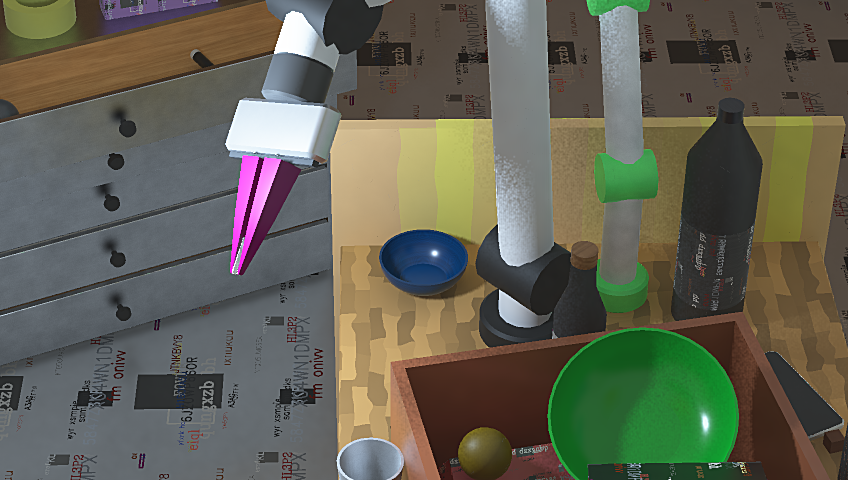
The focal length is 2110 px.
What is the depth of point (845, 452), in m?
2.282
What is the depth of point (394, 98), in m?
4.358
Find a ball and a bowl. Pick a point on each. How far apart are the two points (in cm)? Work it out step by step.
Ball: at (485, 454), depth ≈ 218.9 cm
Bowl: at (642, 403), depth ≈ 225.7 cm
Offset across the image ≈ 17.6 cm
Depth offset = 225.7 - 218.9 = 6.8 cm
Straight-line distance = √(offset across the image² + depth offset²) = √(17.6² + 6.8²) = 18.9 cm
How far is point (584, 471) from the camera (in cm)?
221.3
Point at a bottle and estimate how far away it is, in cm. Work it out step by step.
Location: (717, 218)
Edges: (682, 207), (755, 214)
Span in the image = √((755 - 682)² + (214 - 207)²) = 73 px
Actual span ≈ 8.5 cm
Distance = focal length · actual span / span in the image = 2110 · 8.5 / 73 = 245.7 cm
